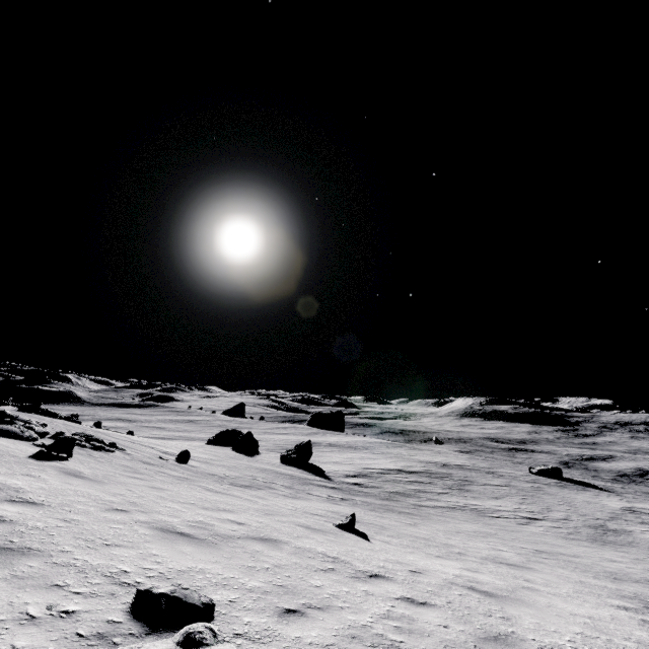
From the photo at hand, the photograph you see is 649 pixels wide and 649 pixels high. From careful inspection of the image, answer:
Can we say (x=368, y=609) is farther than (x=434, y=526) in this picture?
No

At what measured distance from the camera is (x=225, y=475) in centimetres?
1590

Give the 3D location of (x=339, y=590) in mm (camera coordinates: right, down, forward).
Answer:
(215, 3884, 4734)

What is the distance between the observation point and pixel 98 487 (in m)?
7.27

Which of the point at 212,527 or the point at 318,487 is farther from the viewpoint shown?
the point at 318,487

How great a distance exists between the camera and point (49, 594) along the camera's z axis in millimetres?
2838

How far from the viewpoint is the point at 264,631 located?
3.09 meters

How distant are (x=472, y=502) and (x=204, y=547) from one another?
66.6ft

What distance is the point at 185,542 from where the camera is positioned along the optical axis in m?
5.19

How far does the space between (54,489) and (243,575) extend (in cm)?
445

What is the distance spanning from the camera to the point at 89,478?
794 centimetres

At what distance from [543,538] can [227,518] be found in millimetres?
14059

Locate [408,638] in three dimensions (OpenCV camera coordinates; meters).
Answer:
(0.95, 3.55, 3.67)

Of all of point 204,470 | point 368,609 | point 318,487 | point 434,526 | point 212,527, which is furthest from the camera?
point 318,487

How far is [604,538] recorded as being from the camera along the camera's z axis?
15266 mm

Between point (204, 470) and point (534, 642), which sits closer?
point (534, 642)

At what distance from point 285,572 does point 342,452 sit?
3760 cm

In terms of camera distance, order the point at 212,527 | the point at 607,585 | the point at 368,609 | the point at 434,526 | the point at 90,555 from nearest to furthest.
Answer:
the point at 90,555, the point at 368,609, the point at 212,527, the point at 607,585, the point at 434,526

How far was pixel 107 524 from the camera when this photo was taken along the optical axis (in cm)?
506

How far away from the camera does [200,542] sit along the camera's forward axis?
212 inches

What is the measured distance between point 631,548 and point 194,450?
2463 centimetres

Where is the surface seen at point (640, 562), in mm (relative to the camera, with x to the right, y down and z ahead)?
(11780, 8868, 12102)

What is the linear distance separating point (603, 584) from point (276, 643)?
1101 cm
